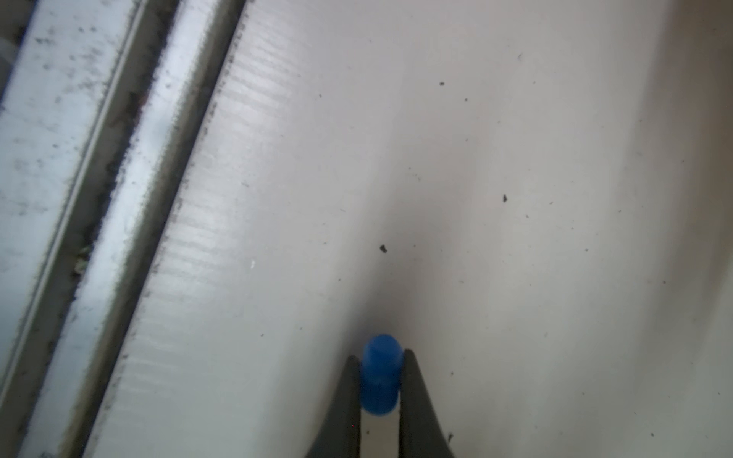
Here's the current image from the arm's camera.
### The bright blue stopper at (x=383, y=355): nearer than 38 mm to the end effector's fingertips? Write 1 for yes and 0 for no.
1

